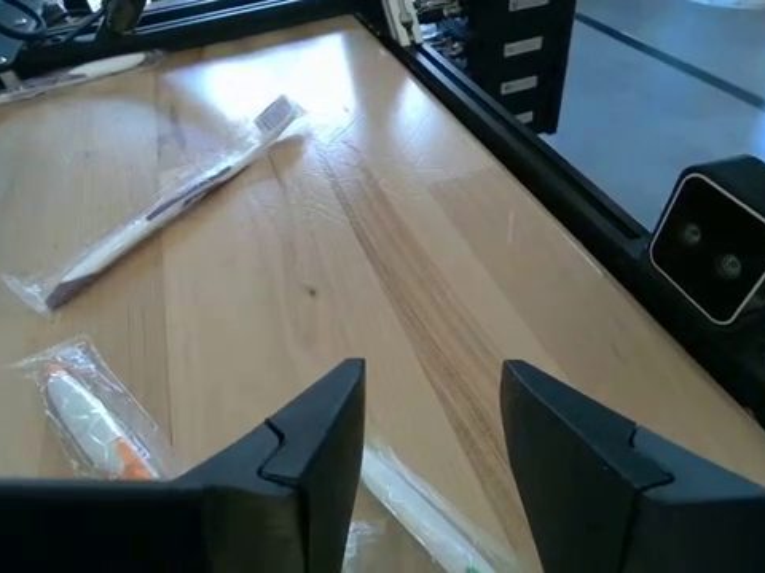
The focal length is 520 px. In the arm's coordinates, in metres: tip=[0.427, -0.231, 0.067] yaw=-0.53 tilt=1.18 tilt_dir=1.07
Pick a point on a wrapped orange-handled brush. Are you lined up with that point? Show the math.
Wrapped orange-handled brush: pixel (93, 422)
Spot straight below the gripper: (434, 514)
Gap right in the picture ~ -0.119 m
Gap up in the picture ~ 0.036 m
Picture right, in the arm's axes = (cos(yaw), sin(yaw)) = (cos(-0.53), sin(-0.53)) = (0.863, -0.506)
Picture up, in the arm's axes = (-sin(yaw), cos(yaw)) = (0.506, 0.863)
Move = gap right * picture right + gap up * picture up = -0.119 * (0.863, -0.506) + 0.036 * (0.506, 0.863) = (-0.084, 0.091) m
New position = tip + move = (0.427, -0.231) + (-0.084, 0.091) = (0.343, -0.140) m
Distance to move = sqrt((-0.084)**2 + 0.091**2) = 0.124 m
Lined up (within 0.02 m)? 0.124 >= 0.02, so no
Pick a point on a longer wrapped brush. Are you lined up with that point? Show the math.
Longer wrapped brush: pixel (172, 201)
Spot straight below the gripper: (434, 514)
Gap right in the picture ~ -0.130 m
Gap up in the picture ~ 0.170 m
Picture right, in the arm's axes = (cos(yaw), sin(yaw)) = (cos(-0.53), sin(-0.53)) = (0.863, -0.506)
Picture up, in the arm's axes = (-sin(yaw), cos(yaw)) = (0.506, 0.863)
Move = gap right * picture right + gap up * picture up = -0.130 * (0.863, -0.506) + 0.170 * (0.506, 0.863) = (-0.026, 0.212) m
New position = tip + move = (0.427, -0.231) + (-0.026, 0.212) = (0.401, -0.019) m
Distance to move = sqrt((-0.026)**2 + 0.212**2) = 0.214 m
Lined up (within 0.02 m)? 0.214 >= 0.02, so no
